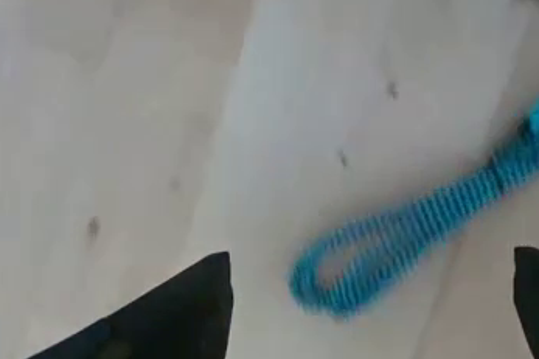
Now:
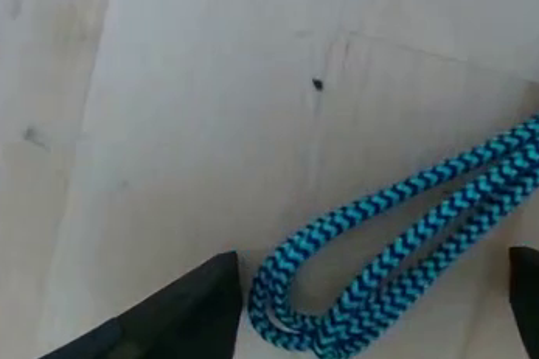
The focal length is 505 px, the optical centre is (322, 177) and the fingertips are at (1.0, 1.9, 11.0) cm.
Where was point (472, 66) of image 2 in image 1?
[432, 145]
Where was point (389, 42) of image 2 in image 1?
[384, 131]
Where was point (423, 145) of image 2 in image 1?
[402, 188]
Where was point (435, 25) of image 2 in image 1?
[411, 122]
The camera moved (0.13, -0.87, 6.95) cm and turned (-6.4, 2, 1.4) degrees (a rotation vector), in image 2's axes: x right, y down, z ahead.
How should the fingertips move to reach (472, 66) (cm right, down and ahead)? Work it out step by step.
In image 1: (432, 145)
Lens distortion: small
Corrected for the turn = (432, 145) rotated by (6.4, -2, -1.4) degrees = (414, 86)
Parallax in x = 414 − 472 = -58 px
Pixels from centre = 414 − 322 = 92 px
Depth = (focal length × move right − pixels from centre × move ahead) ÷ parallax = (505 × 0.13 − 92 × 6.95) ÷ (-58) = (65.65 − 639.4) ÷ (-58) = -573.75 ÷ (-58) = 9.9 cm
Right of the camera = (x − centre x) × depth ÷ focal length = (472 − 322) × 9.9 ÷ 505 = 2.9 cm
Down from the camera = (y − centre y) × depth ÷ focal length = (66 − 177) × 9.9 ÷ 505 = -2.2 cm
From the fingertips = (right, down, depth) − fingertips = (2.9, -2.2, 9.9) − (1.0, 1.9, 11.0) = (1.9, -4.1, -1.1) cm
Between the fingers? no
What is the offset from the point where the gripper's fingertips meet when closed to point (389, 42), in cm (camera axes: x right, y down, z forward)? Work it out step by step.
In image 1: (384, 131)
Lens distortion: small
Corrected for the turn = (384, 131) rotated by (6.4, -2, -1.4) degrees = (365, 72)
Parallax in y = 72 − 42 = 30 px
Pixels from centre = 72 − 177 = -105 px
Depth = (focal length × move down − pixels from centre × move ahead) ÷ parallax = (505 × (-0.87) − (-105) × 6.95) ÷ 30 = (-439.35 − (-729.75)) ÷ 30 = 290.4 ÷ 30 = 9.7 cm
Right of the camera = (x − centre x) × depth ÷ focal length = (389 − 322) × 9.7 ÷ 505 = 1.3 cm
Down from the camera = (y − centre y) × depth ÷ focal length = (42 − 177) × 9.7 ÷ 505 = -2.6 cm
From the fingertips = (right, down, depth) − fingertips = (1.3, -2.6, 9.7) − (1.0, 1.9, 11.0) = (0.3, -4.5, -1.3) cm
Between the fingers? no
